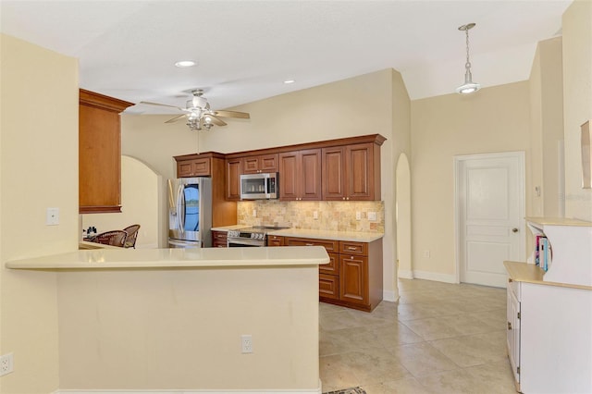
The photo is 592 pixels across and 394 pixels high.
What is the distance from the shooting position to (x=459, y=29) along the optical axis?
11.1 ft

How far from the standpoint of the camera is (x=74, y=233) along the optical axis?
248 centimetres

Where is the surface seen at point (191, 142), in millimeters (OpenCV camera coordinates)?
(-2096, -1090, 6609)

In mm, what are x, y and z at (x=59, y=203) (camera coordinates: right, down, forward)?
(-1713, 50, 2379)

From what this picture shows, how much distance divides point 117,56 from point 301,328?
3.49 meters

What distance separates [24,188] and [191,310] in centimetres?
138

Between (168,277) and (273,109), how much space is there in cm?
397

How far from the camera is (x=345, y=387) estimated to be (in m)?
2.47

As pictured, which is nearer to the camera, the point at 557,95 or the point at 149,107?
the point at 557,95

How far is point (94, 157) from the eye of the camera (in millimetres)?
2699

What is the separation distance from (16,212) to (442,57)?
4.61 meters

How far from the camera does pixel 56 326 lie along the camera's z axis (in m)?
2.35

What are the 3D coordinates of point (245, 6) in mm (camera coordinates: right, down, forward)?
(-427, -1610, 2779)

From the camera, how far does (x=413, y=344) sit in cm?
317

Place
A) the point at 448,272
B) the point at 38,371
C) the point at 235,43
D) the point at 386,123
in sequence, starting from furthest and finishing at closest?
the point at 448,272 → the point at 386,123 → the point at 235,43 → the point at 38,371

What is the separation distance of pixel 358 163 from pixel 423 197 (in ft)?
5.87

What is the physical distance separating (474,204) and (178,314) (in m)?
4.73

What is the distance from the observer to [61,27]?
268cm

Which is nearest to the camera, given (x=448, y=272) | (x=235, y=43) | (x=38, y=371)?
(x=38, y=371)

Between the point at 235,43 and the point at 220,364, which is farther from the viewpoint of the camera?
the point at 235,43

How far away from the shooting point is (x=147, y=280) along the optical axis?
2295mm

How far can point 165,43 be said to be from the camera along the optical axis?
341 cm

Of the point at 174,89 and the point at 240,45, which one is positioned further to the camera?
the point at 174,89
